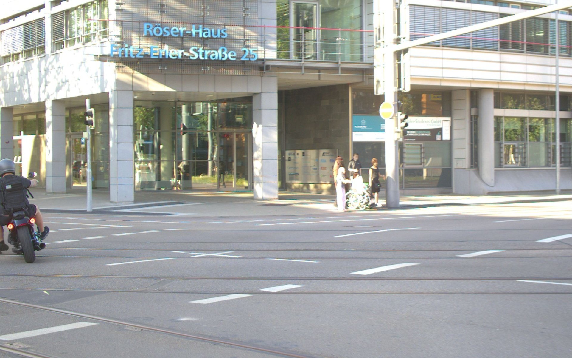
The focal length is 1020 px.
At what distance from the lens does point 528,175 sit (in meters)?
42.5

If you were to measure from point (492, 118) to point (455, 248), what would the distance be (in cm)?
2517

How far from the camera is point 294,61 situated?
3639cm

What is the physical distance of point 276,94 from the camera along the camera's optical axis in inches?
1460

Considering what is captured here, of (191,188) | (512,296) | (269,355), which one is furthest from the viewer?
(191,188)

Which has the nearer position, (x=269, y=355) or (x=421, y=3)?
(x=269, y=355)

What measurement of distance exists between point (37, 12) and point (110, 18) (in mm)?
10372

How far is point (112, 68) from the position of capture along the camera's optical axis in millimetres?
36395

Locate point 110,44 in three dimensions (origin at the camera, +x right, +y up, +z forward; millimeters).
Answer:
(-5819, 4338, 34125)

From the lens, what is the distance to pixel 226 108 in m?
42.1

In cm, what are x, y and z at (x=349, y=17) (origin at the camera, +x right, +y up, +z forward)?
(259, 621, 4046)

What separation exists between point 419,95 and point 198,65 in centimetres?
989

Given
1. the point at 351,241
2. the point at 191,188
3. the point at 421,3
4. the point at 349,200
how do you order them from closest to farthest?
the point at 351,241
the point at 349,200
the point at 421,3
the point at 191,188

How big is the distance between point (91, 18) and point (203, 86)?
17.9 ft

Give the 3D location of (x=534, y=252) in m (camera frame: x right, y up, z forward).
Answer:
(3.92, -1.20, 15.98)

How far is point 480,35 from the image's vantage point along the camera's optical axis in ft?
130

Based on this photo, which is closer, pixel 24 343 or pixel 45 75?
pixel 24 343

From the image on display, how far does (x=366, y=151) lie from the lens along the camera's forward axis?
39993 mm

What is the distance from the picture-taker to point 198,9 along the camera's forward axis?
36.2 metres

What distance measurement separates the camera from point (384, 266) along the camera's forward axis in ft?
45.4

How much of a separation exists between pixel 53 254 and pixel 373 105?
25.7 meters

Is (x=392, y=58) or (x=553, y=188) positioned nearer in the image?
(x=392, y=58)

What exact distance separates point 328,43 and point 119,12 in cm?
789
